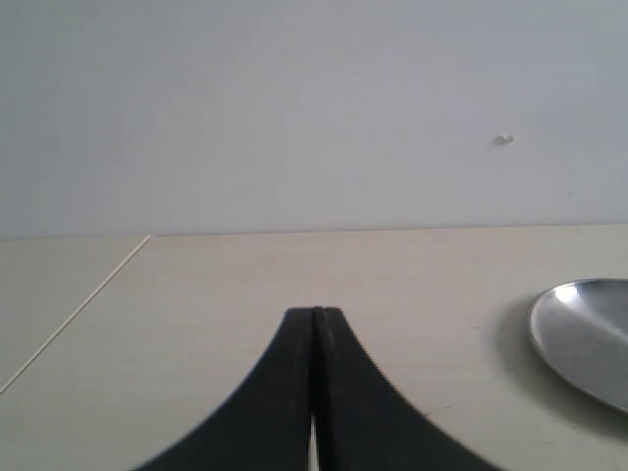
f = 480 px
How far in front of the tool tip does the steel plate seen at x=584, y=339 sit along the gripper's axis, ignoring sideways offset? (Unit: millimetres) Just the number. 273
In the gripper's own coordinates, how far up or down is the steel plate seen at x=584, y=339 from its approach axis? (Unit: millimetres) down by 189
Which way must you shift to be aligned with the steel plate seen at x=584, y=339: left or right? right
